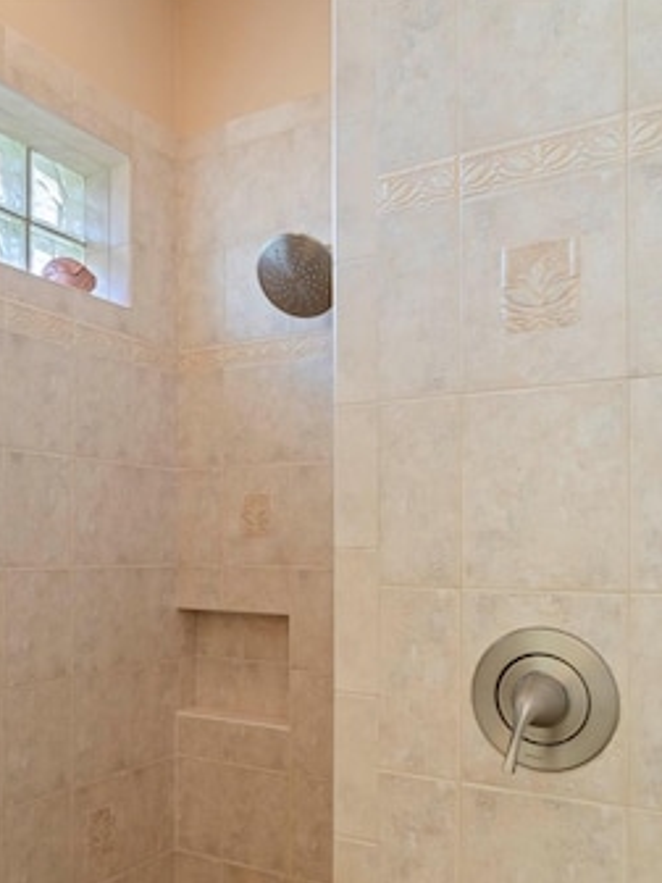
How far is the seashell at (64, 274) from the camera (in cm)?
212.1
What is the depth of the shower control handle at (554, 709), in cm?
102.0
